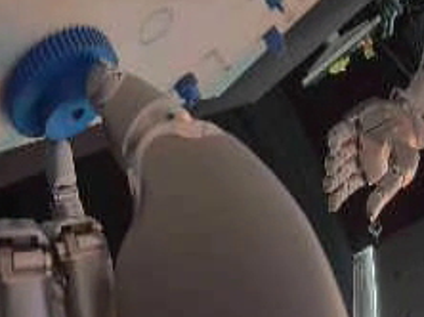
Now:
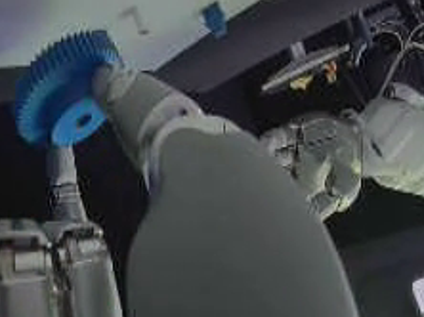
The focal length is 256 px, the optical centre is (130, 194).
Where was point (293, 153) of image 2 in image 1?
[355, 143]
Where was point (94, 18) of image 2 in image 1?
[189, 63]
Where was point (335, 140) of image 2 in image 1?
[390, 121]
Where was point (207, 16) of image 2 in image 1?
[267, 39]
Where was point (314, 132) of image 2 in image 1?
[371, 119]
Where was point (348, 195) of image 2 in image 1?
[410, 169]
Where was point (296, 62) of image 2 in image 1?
[333, 46]
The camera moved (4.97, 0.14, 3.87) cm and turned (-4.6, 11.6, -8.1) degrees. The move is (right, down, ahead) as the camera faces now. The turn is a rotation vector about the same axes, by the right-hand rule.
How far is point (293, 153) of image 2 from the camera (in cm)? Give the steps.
Match in image 1: (355, 143)
Lens distortion: too large to triangulate
Depth ≈ 27.7 cm
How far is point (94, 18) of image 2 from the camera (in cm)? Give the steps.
Match in image 1: (189, 63)
Lens distortion: too large to triangulate
Depth ≈ 17.4 cm
